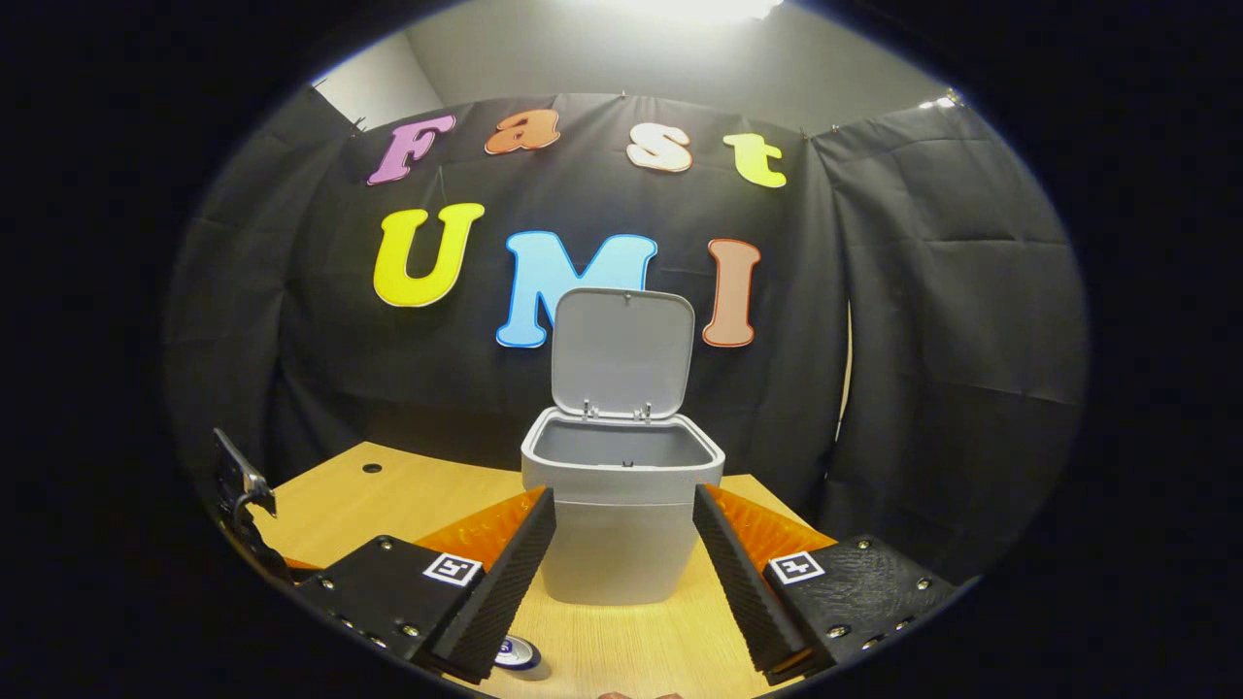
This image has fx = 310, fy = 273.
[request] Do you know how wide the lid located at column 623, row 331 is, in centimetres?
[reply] 19.5 centimetres.
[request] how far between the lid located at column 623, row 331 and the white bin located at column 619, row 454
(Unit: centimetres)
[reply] 21.1 centimetres.
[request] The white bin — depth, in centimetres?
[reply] 45.1 centimetres.
